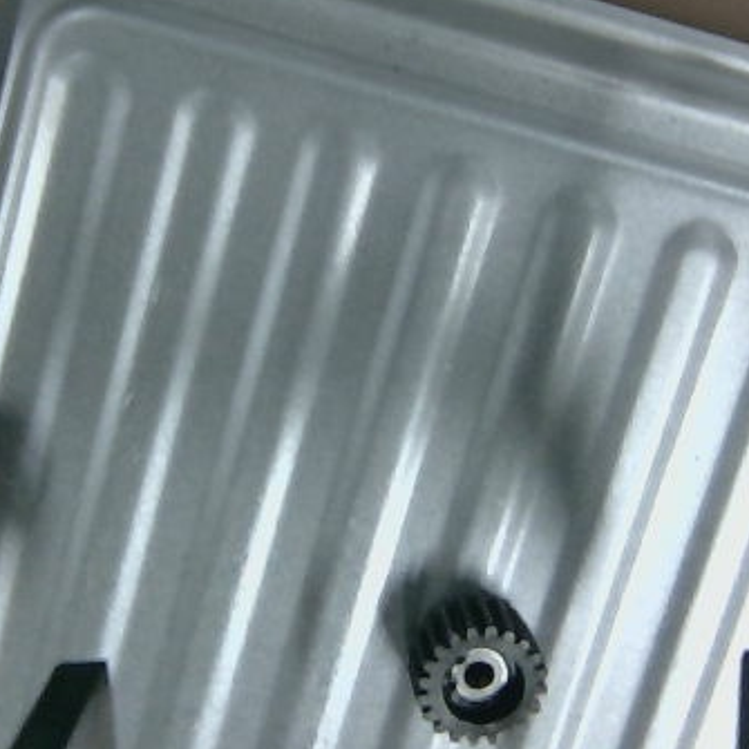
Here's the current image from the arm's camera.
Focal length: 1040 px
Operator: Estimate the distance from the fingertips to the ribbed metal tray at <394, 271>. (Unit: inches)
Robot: 2.5 in
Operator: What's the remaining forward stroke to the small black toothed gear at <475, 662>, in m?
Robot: 0.010 m
